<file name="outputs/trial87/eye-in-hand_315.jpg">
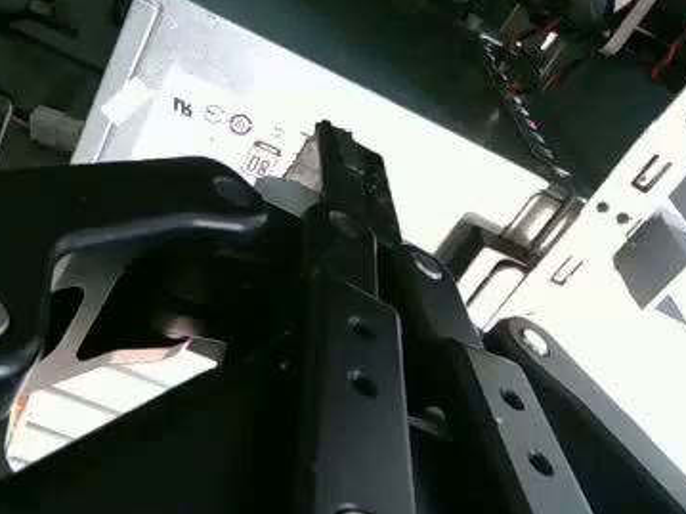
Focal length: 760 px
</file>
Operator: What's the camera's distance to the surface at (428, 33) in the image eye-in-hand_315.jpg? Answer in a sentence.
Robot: The z-distance from the camera to the surface at (428, 33) in the image eye-in-hand_315.jpg is 31.3 centimetres.
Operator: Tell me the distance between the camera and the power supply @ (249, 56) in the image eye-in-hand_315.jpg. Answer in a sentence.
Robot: In camera coordinates, the power supply @ (249, 56) in the image eye-in-hand_315.jpg has a depth of 20.6 centimetres.
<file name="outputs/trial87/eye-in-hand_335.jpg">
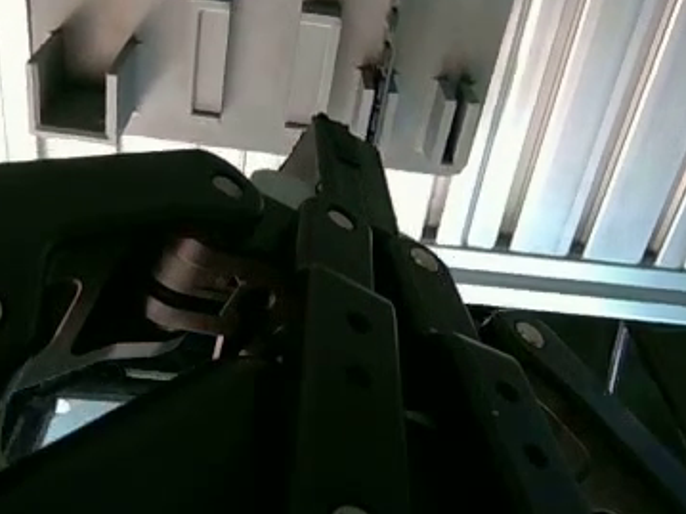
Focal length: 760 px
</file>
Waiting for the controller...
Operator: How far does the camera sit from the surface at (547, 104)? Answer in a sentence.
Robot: The photo places the surface at (547, 104) at a depth of 36.1 centimetres.
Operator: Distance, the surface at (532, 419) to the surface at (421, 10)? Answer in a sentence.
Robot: The distance from the surface at (532, 419) to the surface at (421, 10) is 26.3 centimetres.
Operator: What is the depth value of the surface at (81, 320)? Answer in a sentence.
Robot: Relative to the camera, the surface at (81, 320) sits at a depth of 10.3 centimetres.
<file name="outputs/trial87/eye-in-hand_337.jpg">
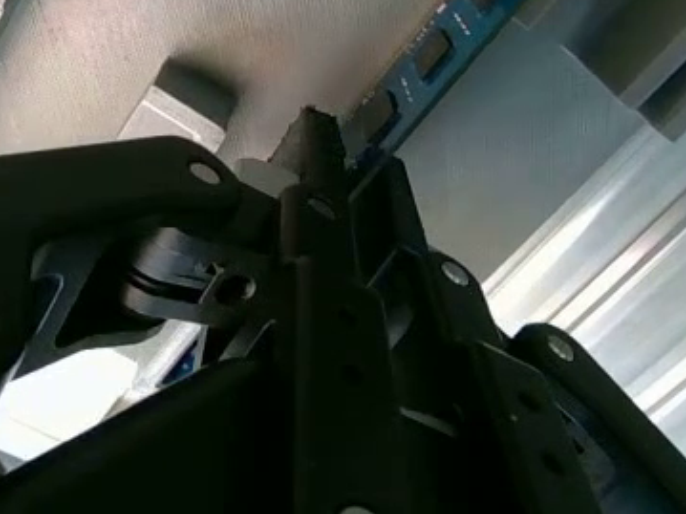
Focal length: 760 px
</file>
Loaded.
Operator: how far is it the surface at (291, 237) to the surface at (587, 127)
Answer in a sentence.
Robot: The vector from the surface at (291, 237) to the surface at (587, 127) has a length of 8.4 centimetres.
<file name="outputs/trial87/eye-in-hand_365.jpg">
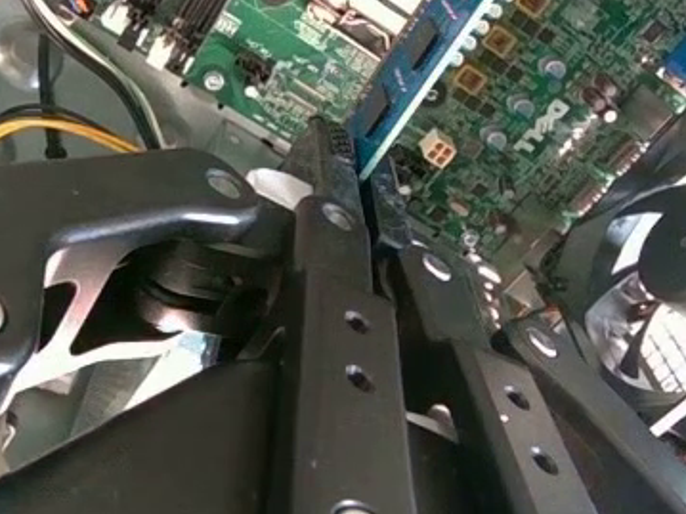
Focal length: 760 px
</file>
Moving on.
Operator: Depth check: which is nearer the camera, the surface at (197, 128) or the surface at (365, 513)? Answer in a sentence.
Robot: When the surface at (197, 128) and the surface at (365, 513) are compared by distance to the camera, the closer is the surface at (365, 513).
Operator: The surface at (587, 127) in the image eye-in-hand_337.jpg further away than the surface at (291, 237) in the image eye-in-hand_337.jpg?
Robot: yep
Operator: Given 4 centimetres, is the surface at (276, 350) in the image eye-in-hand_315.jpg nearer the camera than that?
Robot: nope
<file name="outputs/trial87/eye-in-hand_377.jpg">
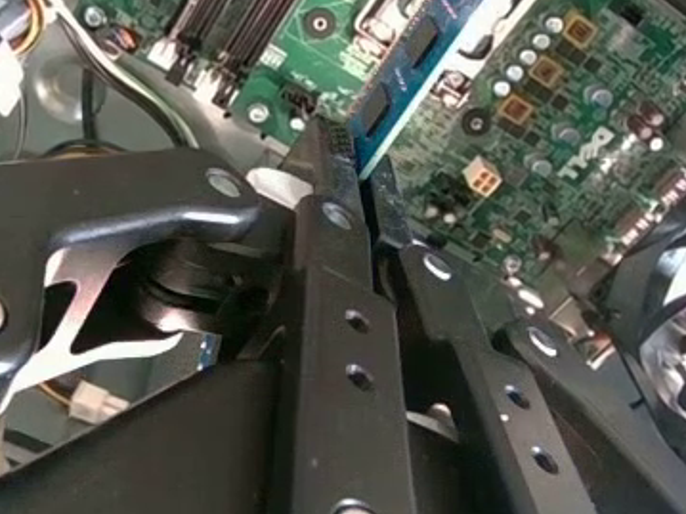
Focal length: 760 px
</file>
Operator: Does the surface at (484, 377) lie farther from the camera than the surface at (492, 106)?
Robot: nope
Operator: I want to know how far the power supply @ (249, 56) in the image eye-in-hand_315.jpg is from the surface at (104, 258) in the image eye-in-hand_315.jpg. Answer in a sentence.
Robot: The surface at (104, 258) in the image eye-in-hand_315.jpg lies at a distance from the power supply @ (249, 56) in the image eye-in-hand_315.jpg of about 12.5 centimetres.
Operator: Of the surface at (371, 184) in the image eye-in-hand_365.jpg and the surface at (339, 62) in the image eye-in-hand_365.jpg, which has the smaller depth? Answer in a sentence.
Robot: Of the surface at (371, 184) in the image eye-in-hand_365.jpg and the surface at (339, 62) in the image eye-in-hand_365.jpg, the lower depth value goes to the surface at (371, 184) in the image eye-in-hand_365.jpg.
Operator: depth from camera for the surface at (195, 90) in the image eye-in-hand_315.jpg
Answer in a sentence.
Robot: Seen from the camera, the surface at (195, 90) in the image eye-in-hand_315.jpg lies at a depth of 21.1 centimetres.
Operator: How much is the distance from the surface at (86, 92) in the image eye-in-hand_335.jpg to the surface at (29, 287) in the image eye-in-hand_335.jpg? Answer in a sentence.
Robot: The 3D distance between the surface at (86, 92) in the image eye-in-hand_335.jpg and the surface at (29, 287) in the image eye-in-hand_335.jpg comes to 28.8 centimetres.
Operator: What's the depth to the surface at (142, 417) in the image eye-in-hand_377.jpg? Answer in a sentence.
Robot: Along the camera's viewing axis, the surface at (142, 417) in the image eye-in-hand_377.jpg is 7.7 centimetres out.
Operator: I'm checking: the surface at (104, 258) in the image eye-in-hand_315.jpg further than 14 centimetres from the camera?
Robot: nope
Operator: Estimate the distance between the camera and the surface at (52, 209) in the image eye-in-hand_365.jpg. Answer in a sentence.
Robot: The surface at (52, 209) in the image eye-in-hand_365.jpg appears at a camera distance of 9.0 centimetres.
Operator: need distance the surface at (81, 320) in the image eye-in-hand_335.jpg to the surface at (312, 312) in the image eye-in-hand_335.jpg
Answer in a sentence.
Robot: The surface at (81, 320) in the image eye-in-hand_335.jpg and the surface at (312, 312) in the image eye-in-hand_335.jpg are 3.4 centimetres apart.
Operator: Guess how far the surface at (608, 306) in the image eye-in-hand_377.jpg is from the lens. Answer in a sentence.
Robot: The surface at (608, 306) in the image eye-in-hand_377.jpg has a depth from the camera of 28.1 centimetres.
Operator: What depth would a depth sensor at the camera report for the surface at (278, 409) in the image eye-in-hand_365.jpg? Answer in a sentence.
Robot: From where the picture was taken, the surface at (278, 409) in the image eye-in-hand_365.jpg is about 8.3 centimetres away.
